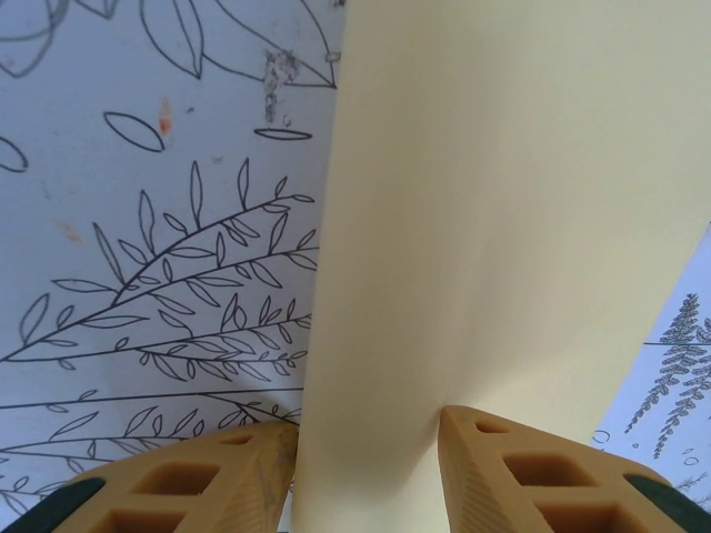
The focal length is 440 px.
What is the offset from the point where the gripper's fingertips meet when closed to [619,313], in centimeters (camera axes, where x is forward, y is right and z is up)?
(0.8, 6.1, 2.4)

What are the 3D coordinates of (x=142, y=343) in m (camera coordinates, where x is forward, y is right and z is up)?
(0.071, -0.034, -0.012)

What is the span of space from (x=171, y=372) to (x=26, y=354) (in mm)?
21

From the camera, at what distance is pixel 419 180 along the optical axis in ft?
0.223

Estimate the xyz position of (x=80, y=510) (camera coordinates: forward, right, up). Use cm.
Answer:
(5.7, -3.5, -3.2)

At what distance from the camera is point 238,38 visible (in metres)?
0.054

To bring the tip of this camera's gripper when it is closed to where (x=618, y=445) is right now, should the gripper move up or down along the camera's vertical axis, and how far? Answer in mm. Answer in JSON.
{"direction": "down", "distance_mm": 21}

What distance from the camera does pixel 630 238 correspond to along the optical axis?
0.295 feet

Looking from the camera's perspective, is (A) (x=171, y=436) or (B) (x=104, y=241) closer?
(B) (x=104, y=241)

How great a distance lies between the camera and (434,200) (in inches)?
2.76

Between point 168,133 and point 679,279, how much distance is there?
0.371 feet

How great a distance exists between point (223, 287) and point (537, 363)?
72 millimetres

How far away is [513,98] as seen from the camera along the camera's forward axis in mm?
67

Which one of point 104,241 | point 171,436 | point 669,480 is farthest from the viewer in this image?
point 669,480

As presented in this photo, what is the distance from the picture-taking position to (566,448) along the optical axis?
0.071 meters

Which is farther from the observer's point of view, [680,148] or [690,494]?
[690,494]

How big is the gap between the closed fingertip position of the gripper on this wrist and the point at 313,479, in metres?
0.015

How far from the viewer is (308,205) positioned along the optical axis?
2.65 inches

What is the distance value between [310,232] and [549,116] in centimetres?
4.3

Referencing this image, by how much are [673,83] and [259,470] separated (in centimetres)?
9.8

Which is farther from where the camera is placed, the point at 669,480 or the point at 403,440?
the point at 669,480

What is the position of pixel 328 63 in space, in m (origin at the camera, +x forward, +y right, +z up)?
(0.058, -0.003, 0.027)

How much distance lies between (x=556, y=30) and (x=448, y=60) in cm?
1.8

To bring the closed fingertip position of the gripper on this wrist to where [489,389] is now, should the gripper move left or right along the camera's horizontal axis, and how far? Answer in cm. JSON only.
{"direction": "right", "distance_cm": 2.9}

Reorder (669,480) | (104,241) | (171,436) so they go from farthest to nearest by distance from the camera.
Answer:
(669,480) → (171,436) → (104,241)

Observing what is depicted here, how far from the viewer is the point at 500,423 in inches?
3.17

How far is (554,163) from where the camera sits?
2.96 inches
